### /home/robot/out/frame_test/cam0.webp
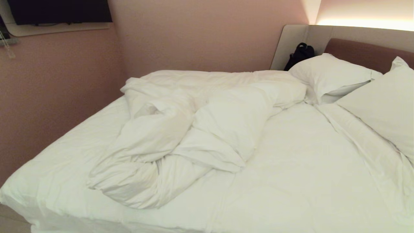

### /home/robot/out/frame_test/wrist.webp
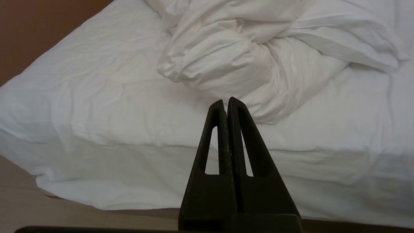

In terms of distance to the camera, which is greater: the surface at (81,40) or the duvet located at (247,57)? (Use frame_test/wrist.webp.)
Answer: the surface at (81,40)
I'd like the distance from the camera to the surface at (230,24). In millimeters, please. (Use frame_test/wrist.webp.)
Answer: approx. 384 millimeters
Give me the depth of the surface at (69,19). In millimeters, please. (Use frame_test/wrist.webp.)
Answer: approx. 1797 millimeters
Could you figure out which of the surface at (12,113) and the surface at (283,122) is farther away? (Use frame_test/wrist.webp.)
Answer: the surface at (12,113)
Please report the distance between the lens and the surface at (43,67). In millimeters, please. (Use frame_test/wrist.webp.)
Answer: approx. 657 millimeters
